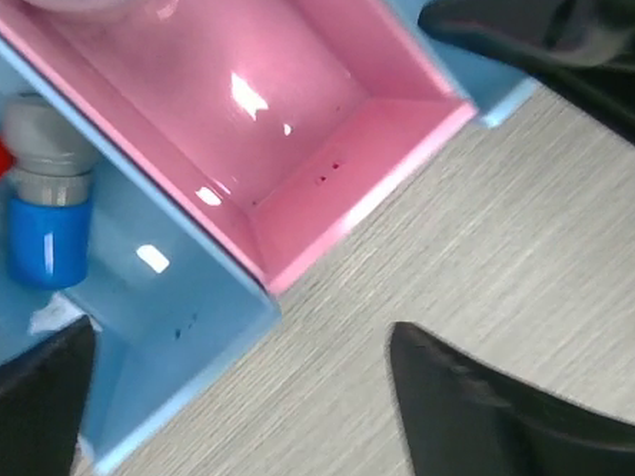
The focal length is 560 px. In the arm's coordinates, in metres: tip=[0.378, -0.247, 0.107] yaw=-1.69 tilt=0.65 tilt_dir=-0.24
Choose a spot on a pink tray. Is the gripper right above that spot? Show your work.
Pink tray: at (269, 92)
Going straight down, the gripper lands at: (244, 316)
Error right in the picture ≈ 0.015 m
Error up in the picture ≈ 0.065 m
Picture right, in the arm's axes = (cos(yaw), sin(yaw)) = (cos(-1.69), sin(-1.69)) = (-0.119, -0.993)
Picture up, in the arm's axes = (-sin(yaw), cos(yaw)) = (0.993, -0.119)
Move = error right × picture right + error up × picture up = 0.015 × (-0.119, -0.993) + 0.065 × (0.993, -0.119) = (0.063, -0.023) m
New position = tip + move = (0.378, -0.247) + (0.063, -0.023) = (0.441, -0.270) m
Length of the move = √(0.063² + (-0.023)²) = 0.067 m
Lined up (within 0.02 m)? 0.067 ≥ 0.02, so no
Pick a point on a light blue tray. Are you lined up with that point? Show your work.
Light blue tray: at (175, 326)
Going straight down, the gripper lands at: (244, 316)
Error right in the picture ≈ -0.021 m
Error up in the picture ≈ -0.020 m
Picture right, in the arm's axes = (cos(yaw), sin(yaw)) = (cos(-1.69), sin(-1.69)) = (-0.119, -0.993)
Picture up, in the arm's axes = (-sin(yaw), cos(yaw)) = (0.993, -0.119)
Move = error right × picture right + error up × picture up = -0.021 × (-0.119, -0.993) + (-0.020) × (0.993, -0.119) = (-0.017, 0.023) m
New position = tip + move = (0.378, -0.247) + (-0.017, 0.023) = (0.361, -0.224) m
Length of the move = √((-0.017)² + 0.023²) = 0.029 m
Lined up (within 0.02 m)? 0.029 ≥ 0.02, so no
